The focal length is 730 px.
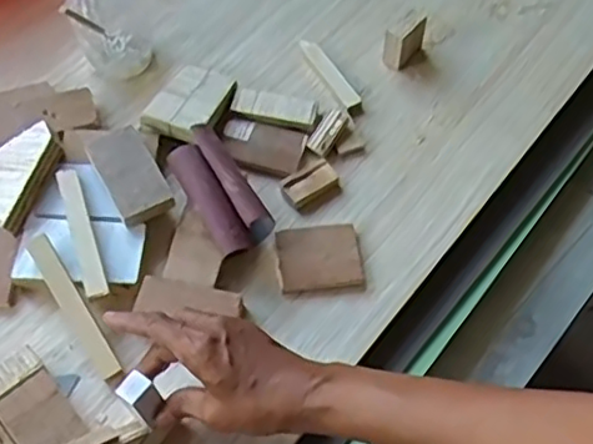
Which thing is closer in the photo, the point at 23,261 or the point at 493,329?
the point at 23,261

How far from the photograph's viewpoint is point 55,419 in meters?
0.476

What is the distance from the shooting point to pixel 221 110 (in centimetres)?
60.9

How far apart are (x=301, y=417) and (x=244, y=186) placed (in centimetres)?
18.9

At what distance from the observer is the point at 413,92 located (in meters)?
0.650

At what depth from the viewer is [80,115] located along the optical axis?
602 mm

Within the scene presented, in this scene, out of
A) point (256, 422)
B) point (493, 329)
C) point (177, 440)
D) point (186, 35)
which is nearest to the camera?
point (256, 422)

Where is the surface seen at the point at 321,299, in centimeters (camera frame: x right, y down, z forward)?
(1.9, 5.8, 54.2)

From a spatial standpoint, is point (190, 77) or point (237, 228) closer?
point (237, 228)

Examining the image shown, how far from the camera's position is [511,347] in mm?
597

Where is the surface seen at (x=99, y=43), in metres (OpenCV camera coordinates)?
(-0.164, -0.149, 0.605)

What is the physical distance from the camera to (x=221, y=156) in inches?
21.78

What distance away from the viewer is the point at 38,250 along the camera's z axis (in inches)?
20.62

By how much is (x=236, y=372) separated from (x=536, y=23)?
0.462 metres

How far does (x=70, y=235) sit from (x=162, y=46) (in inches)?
8.20

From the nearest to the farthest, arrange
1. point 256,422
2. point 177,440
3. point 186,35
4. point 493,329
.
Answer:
point 256,422, point 177,440, point 493,329, point 186,35

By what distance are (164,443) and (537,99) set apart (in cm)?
43.1

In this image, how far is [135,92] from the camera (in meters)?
0.642

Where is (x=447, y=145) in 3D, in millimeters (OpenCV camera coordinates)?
(128, -65, 616)

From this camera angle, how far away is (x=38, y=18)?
69.3 centimetres

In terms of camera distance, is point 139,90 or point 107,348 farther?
point 139,90

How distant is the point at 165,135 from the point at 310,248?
15.3cm

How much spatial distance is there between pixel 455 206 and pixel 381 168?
0.226 feet
